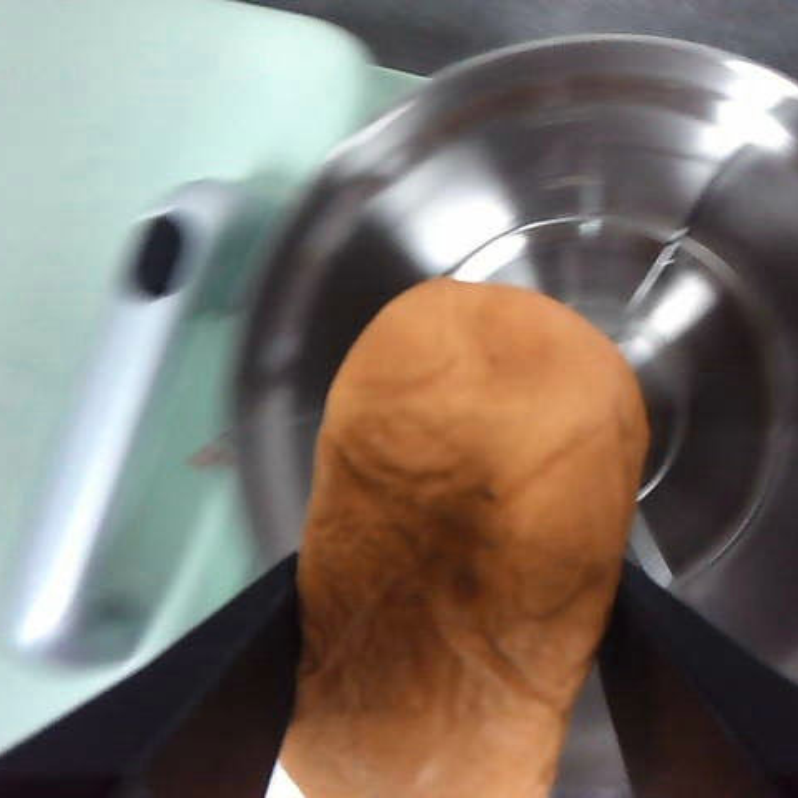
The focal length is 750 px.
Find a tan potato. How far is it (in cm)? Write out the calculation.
Pixel: (482, 441)
Opposite edges: (306, 526), (618, 575)
Size in the image = sqrt((618 - 306)^2 + (575 - 526)^2) = 316 px
True size: about 4.6 cm
Depth = focal length * true size / size in the image = 750 * 4.6 / 316 = 10.9 cm
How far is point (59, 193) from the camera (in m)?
0.238
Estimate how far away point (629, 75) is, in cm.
16.3
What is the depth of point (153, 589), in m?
0.224
